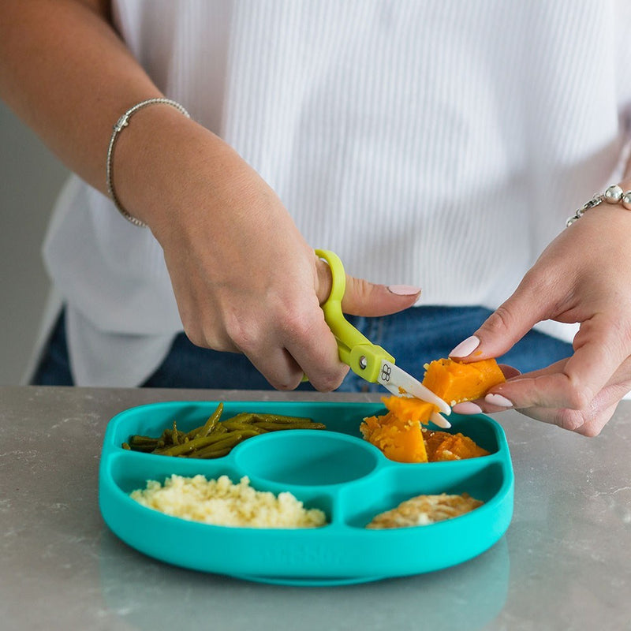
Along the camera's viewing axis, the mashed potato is 68 centimetres out.
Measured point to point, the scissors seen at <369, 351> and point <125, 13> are 33 centimetres apart.
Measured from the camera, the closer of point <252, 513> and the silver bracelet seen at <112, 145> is point <252, 513>.
